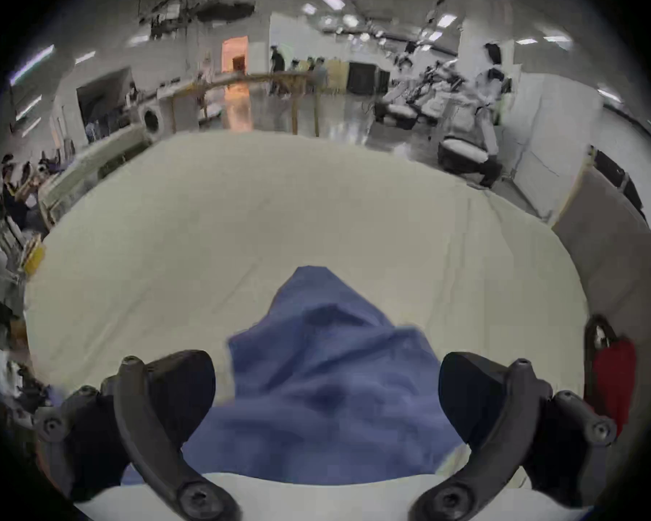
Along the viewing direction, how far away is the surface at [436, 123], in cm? The camera is 314.7 cm from the surface at [436, 123].
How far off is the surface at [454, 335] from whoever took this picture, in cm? The depth is 24.0 cm.
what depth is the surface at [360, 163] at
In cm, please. About 56.3 cm.
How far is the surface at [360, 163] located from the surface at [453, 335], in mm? Looks like 516 mm.
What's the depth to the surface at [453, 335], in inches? Estimated at 9.5 in.
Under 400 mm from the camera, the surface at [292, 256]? Yes.
